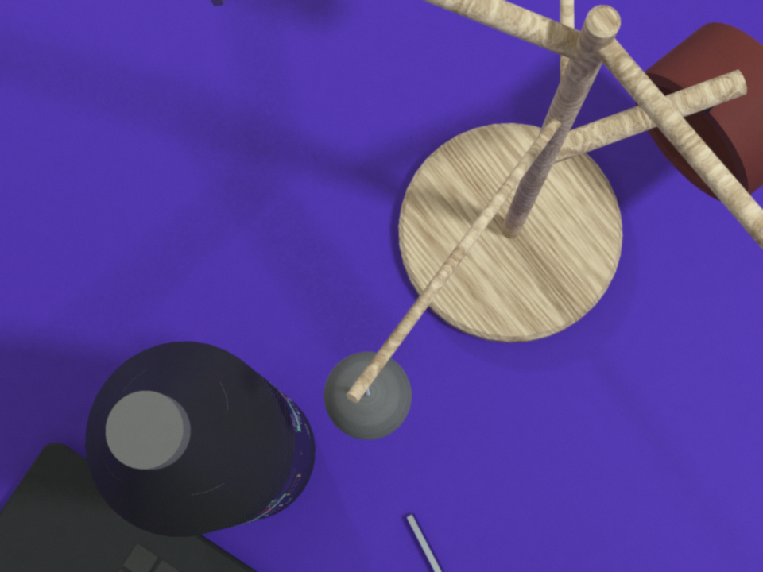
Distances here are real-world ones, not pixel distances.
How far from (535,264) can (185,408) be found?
347 mm

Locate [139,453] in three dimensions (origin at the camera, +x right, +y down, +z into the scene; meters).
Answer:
(-0.093, 0.064, 0.441)

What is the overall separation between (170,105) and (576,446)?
0.357 meters

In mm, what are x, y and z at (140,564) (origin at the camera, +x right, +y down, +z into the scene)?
(-152, 176, 725)

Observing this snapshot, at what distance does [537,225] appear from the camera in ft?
2.484

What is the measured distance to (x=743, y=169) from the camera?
626 millimetres

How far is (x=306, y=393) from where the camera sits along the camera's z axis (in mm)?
754

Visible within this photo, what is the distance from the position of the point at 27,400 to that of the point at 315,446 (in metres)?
0.192

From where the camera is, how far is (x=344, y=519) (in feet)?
2.429

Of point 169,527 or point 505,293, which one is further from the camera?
point 505,293

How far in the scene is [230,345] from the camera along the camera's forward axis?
76.1cm

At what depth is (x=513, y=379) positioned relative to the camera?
754 millimetres

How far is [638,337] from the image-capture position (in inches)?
29.83

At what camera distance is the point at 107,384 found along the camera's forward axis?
517 millimetres

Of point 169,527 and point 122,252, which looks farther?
point 122,252

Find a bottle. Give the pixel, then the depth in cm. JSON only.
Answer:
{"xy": [195, 442], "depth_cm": 46.7}

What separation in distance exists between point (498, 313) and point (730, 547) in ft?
0.689

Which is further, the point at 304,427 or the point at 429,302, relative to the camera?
the point at 304,427
